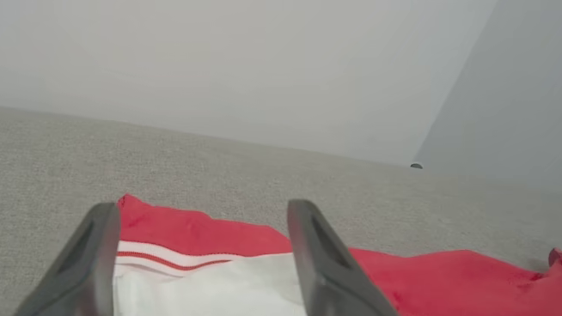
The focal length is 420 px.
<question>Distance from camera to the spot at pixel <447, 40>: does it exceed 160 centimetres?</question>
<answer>No</answer>
